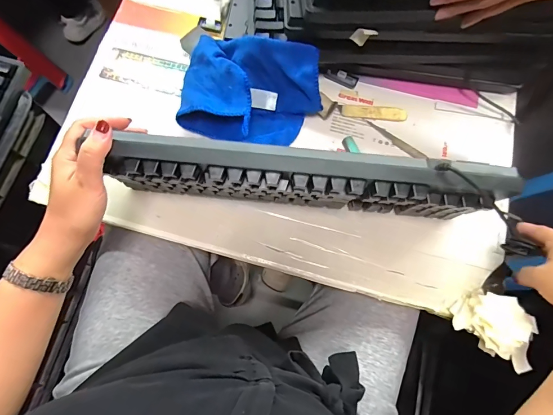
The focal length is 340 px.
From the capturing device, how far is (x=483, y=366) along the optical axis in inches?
22.65

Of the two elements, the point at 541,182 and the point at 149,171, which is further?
the point at 541,182

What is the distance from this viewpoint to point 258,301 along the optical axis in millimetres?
1104

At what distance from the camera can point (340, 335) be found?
46.9cm

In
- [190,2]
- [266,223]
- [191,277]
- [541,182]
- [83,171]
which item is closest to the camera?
[83,171]

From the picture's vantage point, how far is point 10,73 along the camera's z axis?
1.447ft

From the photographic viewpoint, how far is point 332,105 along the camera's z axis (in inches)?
18.70

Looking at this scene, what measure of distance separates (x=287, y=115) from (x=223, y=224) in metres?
0.180

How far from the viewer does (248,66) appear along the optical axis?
17.94 inches

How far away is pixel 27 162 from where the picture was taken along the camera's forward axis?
48.7 cm

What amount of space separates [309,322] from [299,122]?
0.299 meters

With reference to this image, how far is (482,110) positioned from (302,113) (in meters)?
0.271

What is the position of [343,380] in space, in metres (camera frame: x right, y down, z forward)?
(0.072, 0.187, 0.363)

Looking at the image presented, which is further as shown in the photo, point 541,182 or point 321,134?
point 541,182

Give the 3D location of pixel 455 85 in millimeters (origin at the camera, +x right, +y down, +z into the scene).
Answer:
(267, -181, 502)

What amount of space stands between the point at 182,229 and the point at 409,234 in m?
0.305

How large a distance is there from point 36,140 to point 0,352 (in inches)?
12.27

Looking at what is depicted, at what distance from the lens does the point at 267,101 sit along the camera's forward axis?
1.541ft

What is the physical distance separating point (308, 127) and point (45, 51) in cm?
131.1

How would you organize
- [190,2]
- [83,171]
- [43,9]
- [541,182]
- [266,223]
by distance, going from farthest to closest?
[43,9] > [541,182] > [190,2] > [266,223] > [83,171]

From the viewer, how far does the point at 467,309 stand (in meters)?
0.409

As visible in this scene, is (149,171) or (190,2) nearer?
(149,171)

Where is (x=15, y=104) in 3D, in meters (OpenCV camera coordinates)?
(-0.344, -0.135, 0.443)
